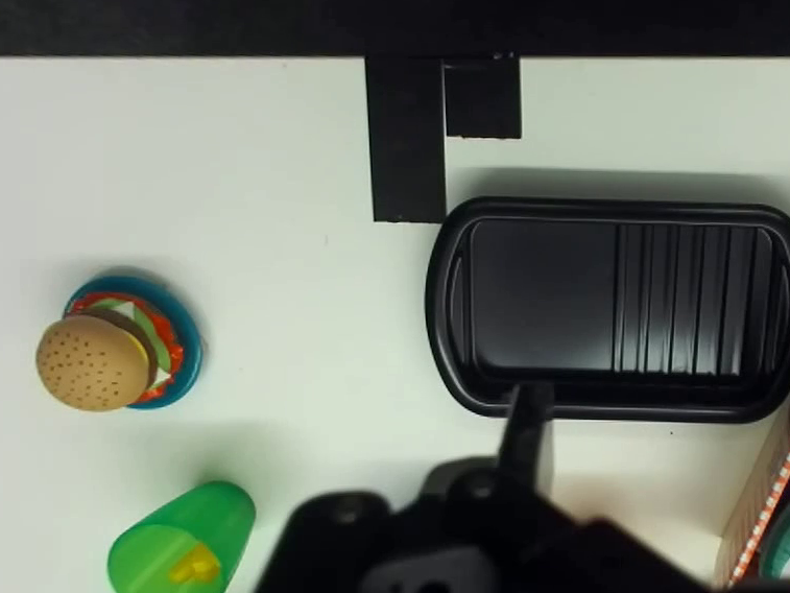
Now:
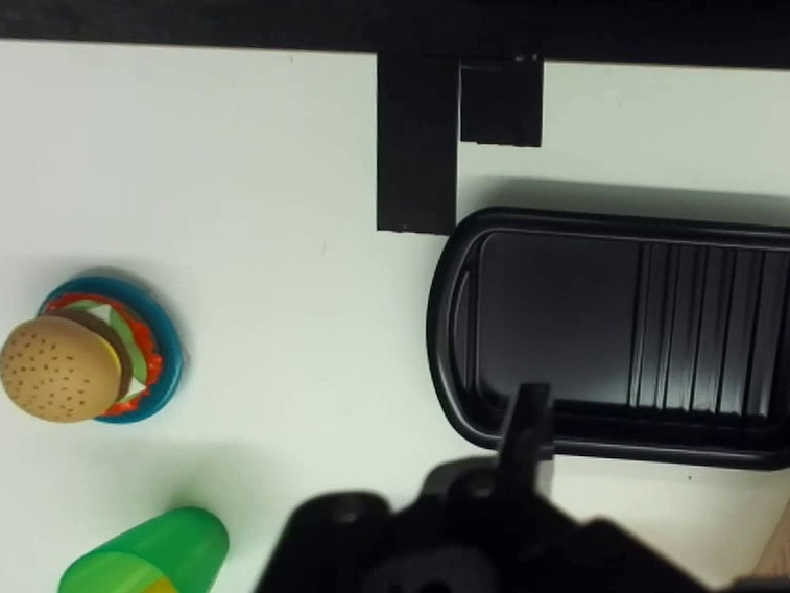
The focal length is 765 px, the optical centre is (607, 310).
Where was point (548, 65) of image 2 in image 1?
[524, 62]
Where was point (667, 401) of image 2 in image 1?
[648, 365]
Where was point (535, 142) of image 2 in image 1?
[516, 134]
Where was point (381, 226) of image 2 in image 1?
[377, 217]
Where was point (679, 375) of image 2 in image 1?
[658, 342]
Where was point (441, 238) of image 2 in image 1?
[435, 226]
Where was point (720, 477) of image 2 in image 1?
[698, 431]
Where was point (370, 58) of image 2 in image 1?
[358, 62]
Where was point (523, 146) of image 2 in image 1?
[505, 138]
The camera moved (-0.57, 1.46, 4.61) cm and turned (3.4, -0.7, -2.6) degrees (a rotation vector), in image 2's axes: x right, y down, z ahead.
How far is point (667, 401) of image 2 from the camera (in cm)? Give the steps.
Same point in image 1: (648, 365)
Lens distortion: small
With the camera's turn undone = (648, 365) rotated by (-3.4, 0.7, 2.6) degrees = (654, 413)
Parallax in x = 654 - 667 = -13 px
Pixels from centre = 654 - 607 = 47 px
Depth = (focal length * move right - pixels from centre * move ahead) / parallax = (765 * (-0.57) - 47 * 4.61) / (-13) = (-436.05 - 216.67) / (-13) = -652.72 / (-13) = 50.2 cm
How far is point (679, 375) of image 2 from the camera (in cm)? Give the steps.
Same point in image 1: (658, 342)
Lens distortion: small
With the camera's turn undone = (658, 342) rotated by (-3.4, 0.7, 2.6) degrees = (665, 390)
Parallax in y = 390 - 375 = 15 px
Pixels from centre = 390 - 310 = 80 px
Depth = (focal length * move down - pixels from centre * move ahead) / parallax = (765 * 1.46 - 80 * 4.61) / 15 = (1116.9 - 368.8) / 15 = 748.1 / 15 = 49.9 cm
